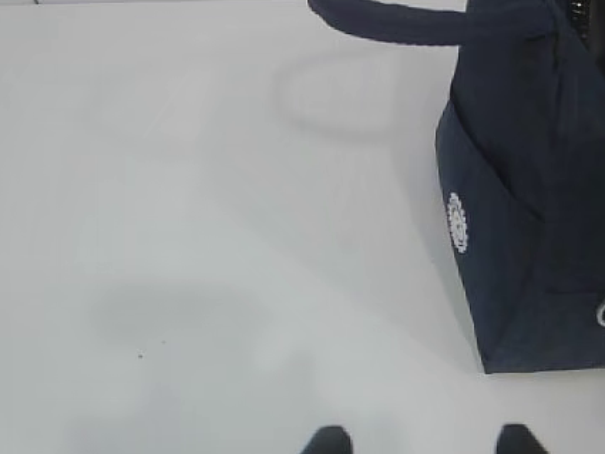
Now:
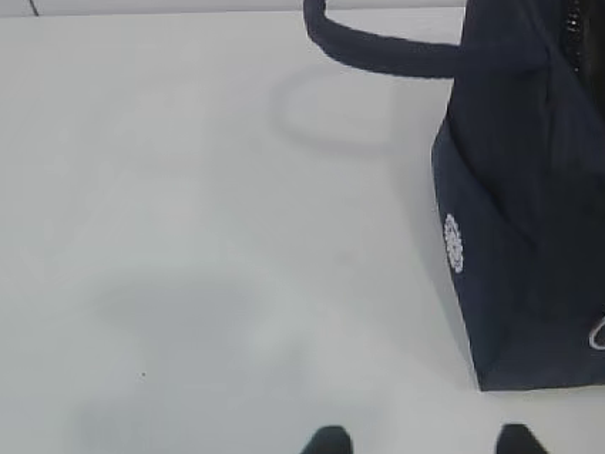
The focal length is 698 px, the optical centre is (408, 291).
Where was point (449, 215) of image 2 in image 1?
[452, 194]
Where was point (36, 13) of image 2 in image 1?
[36, 1]
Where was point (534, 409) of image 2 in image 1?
[540, 391]
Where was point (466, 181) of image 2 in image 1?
[470, 156]
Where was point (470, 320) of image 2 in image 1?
[474, 301]
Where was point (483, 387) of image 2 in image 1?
[487, 370]
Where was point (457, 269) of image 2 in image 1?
[461, 249]
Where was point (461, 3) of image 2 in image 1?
out of view
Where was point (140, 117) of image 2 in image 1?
[140, 102]
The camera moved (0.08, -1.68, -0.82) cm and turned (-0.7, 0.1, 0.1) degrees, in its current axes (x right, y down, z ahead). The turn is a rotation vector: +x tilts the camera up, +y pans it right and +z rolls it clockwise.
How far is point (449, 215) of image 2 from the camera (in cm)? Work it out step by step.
In image 1: (452, 194)
Lens distortion: small
Without the rotation = (452, 194) rotated by (0.7, -0.1, -0.1) degrees = (451, 185)
Parallax in y = 185 - 215 = -30 px
Pixels from centre = 185 - 291 = -106 px
Depth = (focal length * move down - pixels from centre * move ahead) / parallax = (698 * (-1.68) - (-106) * (-0.82)) / (-30) = (-1172.64 - 86.92) / (-30) = -1259.56 / (-30) = 42.0 cm
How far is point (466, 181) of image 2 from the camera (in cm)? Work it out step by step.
In image 1: (470, 156)
Lens distortion: small
Without the rotation = (470, 156) rotated by (0.7, -0.1, -0.1) degrees = (469, 147)
Parallax in y = 147 - 181 = -34 px
Pixels from centre = 147 - 291 = -144 px
Depth = (focal length * move down - pixels from centre * move ahead) / parallax = (698 * (-1.68) - (-144) * (-0.82)) / (-34) = (-1172.64 - 118.08) / (-34) = -1290.72 / (-34) = 38.0 cm
